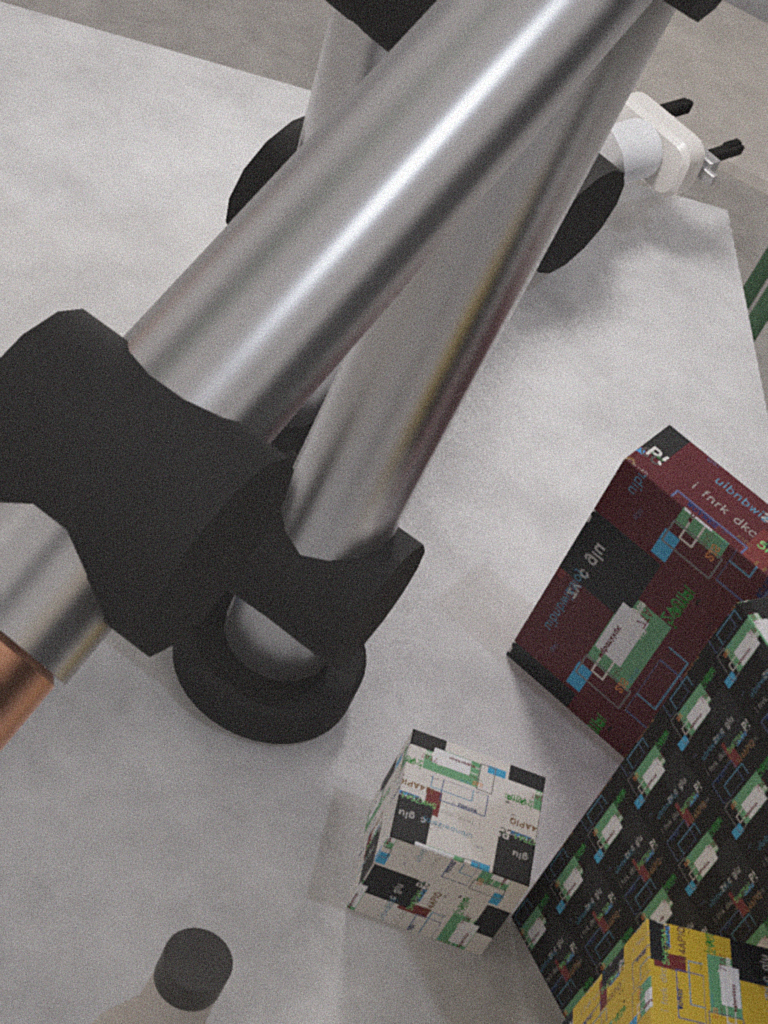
Behind point 585,925, at a greater camera distance, sits point 81,277, by 0.32 m.
A string stretched from point 766,791 to the box at 448,843 would measure 0.21 m.
In camera coordinates, the box at 448,843 has a depth of 1.09 m.
Between point 684,135 and point 617,639, the object deeper in the scene is point 684,135.
Of point 594,370 and point 373,715, the more distant from the viewpoint is point 594,370.
From where the picture was taken, point 766,791 is about 0.96 m away.
The distance from point 81,277 to point 585,925 is 0.62 m.
